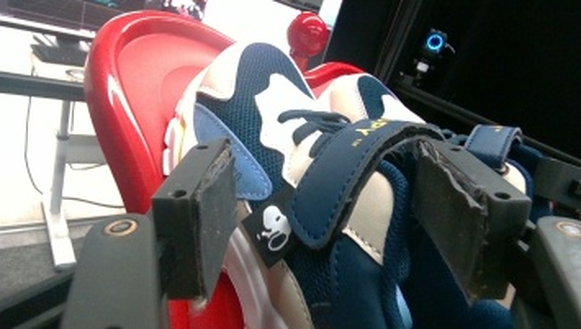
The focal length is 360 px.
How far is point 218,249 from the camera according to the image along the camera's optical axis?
93 millimetres

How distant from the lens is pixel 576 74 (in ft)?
3.573

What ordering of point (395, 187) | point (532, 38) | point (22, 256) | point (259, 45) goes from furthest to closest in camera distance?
point (22, 256) → point (532, 38) → point (259, 45) → point (395, 187)

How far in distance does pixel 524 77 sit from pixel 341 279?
1397mm

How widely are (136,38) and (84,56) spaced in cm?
135.1

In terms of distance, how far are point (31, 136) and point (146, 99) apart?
173.9 centimetres

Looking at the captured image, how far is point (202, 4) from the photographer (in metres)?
1.631

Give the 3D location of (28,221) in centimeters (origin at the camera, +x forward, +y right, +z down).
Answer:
(153.5, -111.3, 24.5)

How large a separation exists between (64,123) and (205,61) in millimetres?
1480

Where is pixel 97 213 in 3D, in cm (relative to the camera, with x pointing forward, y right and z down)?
(173.3, -92.9, 23.8)

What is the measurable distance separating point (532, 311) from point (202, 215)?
0.069 metres

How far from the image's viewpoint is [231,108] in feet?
0.556

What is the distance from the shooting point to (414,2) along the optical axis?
1.362 m

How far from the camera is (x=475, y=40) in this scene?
135.4 centimetres

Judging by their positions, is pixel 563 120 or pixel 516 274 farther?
pixel 563 120

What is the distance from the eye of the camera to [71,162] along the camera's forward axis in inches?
62.00

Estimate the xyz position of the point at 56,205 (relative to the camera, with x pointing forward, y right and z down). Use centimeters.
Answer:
(159.2, -103.2, 18.2)

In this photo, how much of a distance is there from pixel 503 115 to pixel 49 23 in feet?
5.362

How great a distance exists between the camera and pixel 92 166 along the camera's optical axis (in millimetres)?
2067

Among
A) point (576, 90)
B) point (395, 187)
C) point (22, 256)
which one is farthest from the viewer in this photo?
point (22, 256)

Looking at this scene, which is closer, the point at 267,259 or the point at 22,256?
the point at 267,259

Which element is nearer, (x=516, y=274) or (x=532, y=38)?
(x=516, y=274)

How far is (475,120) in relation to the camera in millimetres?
1220
